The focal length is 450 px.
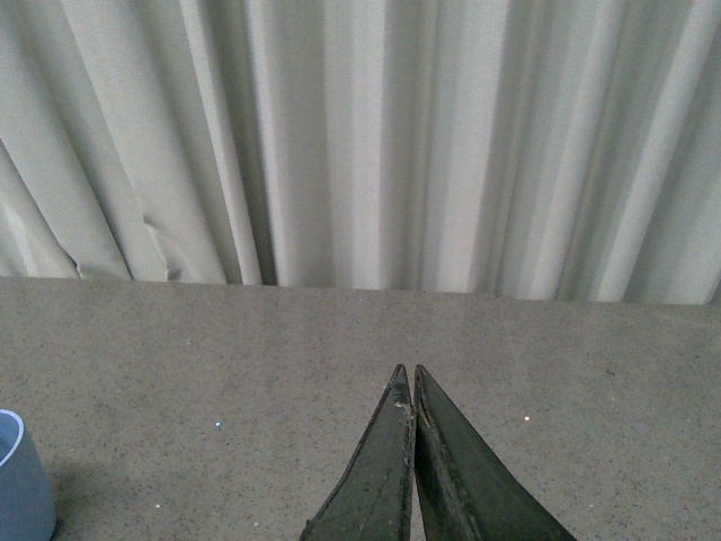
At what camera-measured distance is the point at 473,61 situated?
1.733ft

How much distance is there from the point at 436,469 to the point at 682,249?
715 millimetres

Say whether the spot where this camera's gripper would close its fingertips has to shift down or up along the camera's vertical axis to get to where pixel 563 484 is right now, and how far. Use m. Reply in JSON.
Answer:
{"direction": "down", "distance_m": 0.162}

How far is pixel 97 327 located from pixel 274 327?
241mm

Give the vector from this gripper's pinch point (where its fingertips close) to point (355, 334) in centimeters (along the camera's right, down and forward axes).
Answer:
(-1.5, 5.3, 48.2)

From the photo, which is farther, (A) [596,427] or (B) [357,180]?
(B) [357,180]

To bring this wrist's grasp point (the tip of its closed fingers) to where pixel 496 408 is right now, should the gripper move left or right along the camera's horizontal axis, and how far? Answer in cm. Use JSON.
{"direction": "right", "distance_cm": 13.4}

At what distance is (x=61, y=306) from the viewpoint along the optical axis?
64.3cm

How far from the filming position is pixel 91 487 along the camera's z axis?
0.395 meters

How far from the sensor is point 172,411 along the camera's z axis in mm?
470

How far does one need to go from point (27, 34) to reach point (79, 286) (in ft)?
1.132

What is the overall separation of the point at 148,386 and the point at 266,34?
42.3 cm

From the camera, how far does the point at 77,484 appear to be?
399 mm

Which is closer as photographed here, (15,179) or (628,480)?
(628,480)

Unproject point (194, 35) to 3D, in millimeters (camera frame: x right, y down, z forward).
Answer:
(-189, -272, 503)

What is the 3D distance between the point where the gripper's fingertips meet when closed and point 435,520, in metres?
0.031

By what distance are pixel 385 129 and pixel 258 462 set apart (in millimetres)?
411

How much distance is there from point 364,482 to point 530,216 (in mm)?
628

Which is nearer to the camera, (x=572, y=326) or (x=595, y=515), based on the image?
(x=595, y=515)

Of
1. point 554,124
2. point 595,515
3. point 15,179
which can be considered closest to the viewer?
point 595,515

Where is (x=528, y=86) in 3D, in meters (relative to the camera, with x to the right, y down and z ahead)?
(0.212, -0.239, 0.562)

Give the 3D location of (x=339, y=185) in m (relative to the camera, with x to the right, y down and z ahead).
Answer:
(-0.030, -0.129, 0.638)

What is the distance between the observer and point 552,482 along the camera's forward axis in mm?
394

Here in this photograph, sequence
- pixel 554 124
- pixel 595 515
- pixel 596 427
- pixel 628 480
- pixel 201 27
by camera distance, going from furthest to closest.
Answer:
pixel 554 124 → pixel 201 27 → pixel 596 427 → pixel 628 480 → pixel 595 515

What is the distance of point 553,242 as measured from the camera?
2.050 ft

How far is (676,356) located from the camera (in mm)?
536

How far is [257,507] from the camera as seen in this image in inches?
14.85
